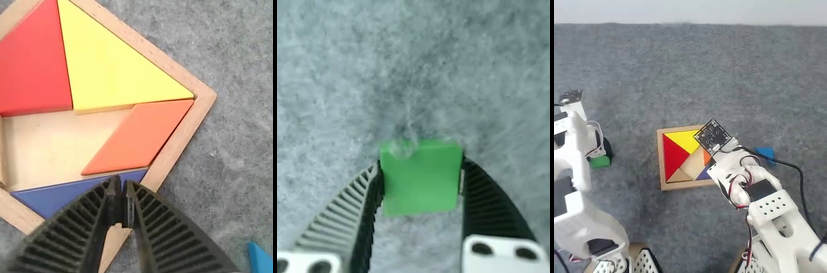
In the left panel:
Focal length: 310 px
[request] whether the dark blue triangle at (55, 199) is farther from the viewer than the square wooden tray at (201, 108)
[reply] No
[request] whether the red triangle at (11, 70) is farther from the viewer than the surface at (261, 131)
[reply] No
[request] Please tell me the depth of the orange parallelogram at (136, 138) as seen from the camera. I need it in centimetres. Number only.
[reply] 16.5
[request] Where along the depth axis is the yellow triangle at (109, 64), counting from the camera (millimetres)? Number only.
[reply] 171
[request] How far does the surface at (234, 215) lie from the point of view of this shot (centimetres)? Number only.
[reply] 17.7
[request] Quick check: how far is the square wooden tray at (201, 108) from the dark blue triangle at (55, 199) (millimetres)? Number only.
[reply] 95
